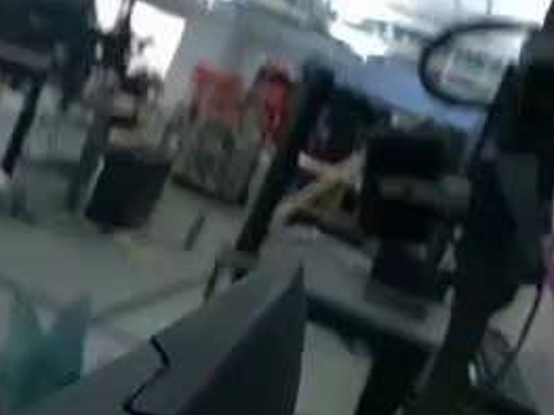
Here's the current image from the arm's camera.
The camera sees the point at 203,205 at a depth of 4.61 m.
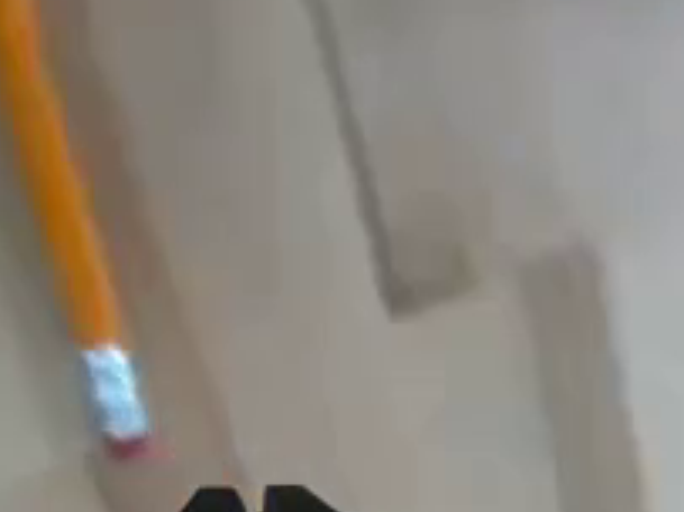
The camera sees the point at 406,11 at a depth of 0.18 m.
